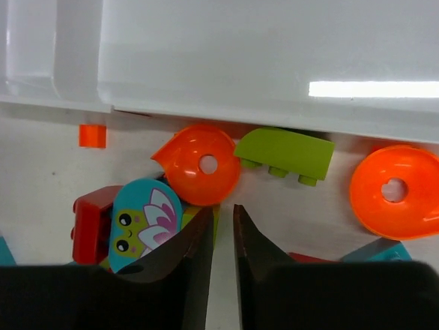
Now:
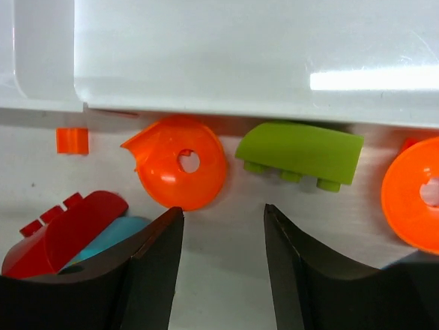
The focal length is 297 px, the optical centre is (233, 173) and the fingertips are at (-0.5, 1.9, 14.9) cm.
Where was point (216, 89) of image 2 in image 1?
[220, 97]
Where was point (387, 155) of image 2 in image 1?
[356, 159]
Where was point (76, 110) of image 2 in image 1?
[105, 111]
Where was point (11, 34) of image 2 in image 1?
[52, 40]
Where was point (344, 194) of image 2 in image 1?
[322, 190]
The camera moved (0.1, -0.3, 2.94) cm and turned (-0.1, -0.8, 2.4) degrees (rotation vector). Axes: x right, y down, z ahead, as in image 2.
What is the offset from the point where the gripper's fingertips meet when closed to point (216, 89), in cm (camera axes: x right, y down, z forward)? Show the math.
Match in image 1: (220, 97)
Lens distortion: small
With the camera's turn undone = (220, 97) rotated by (0.1, 0.8, -2.4) degrees = (221, 97)
Shift in y = 97 - 89 = 8 px, too small to triangulate
Depth by eye ~ 15.3 cm
Right of the camera = (x - centre x) * depth / focal length = (216 - 233) * 15.3 / 297 = -0.9 cm
Down from the camera = (y - centre y) * depth / focal length = (89 - 173) * 15.3 / 297 = -4.3 cm
Offset = (right, down, depth) - fingertips = (-0.9, -4.3, 15.3) - (-0.5, 1.9, 14.9) = (-0.4, -6.2, 0.4) cm
Between the fingers? no
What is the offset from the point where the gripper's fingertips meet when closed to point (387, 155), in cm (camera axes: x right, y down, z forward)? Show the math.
Match in image 1: (356, 159)
Lens distortion: small
With the camera's turn undone = (356, 159) rotated by (0.1, 0.8, -2.4) degrees = (360, 153)
Shift in x = 360 - 387 = -27 px
Pixels from centre = 360 - 233 = 127 px
Depth = (focal length * move right - pixels from centre * move ahead) / shift = (297 * 0.1 - 127 * 2.94) / (-27) = (29.7 - 373.38) / (-27) = -343.68 / (-27) = 12.7 cm
Right of the camera = (x - centre x) * depth / focal length = (387 - 233) * 12.7 / 297 = 6.6 cm
Down from the camera = (y - centre y) * depth / focal length = (155 - 173) * 12.7 / 297 = -0.8 cm
Offset = (right, down, depth) - fingertips = (6.6, -0.8, 12.7) - (-0.5, 1.9, 14.9) = (7.1, -2.7, -2.2) cm
Between the fingers? no
